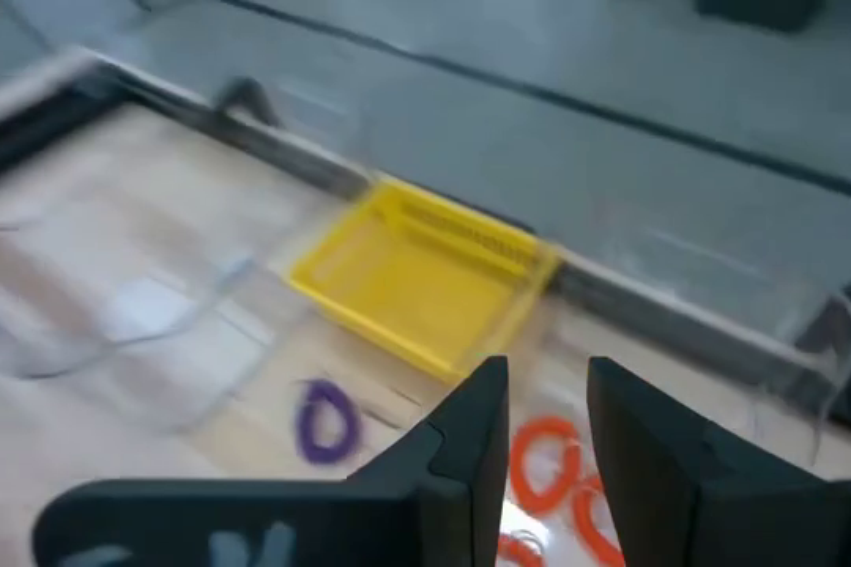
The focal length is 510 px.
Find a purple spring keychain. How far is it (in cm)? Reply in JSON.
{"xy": [325, 391], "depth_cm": 34.7}
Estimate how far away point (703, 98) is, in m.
2.007
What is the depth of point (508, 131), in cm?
192.7
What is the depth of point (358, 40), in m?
2.362
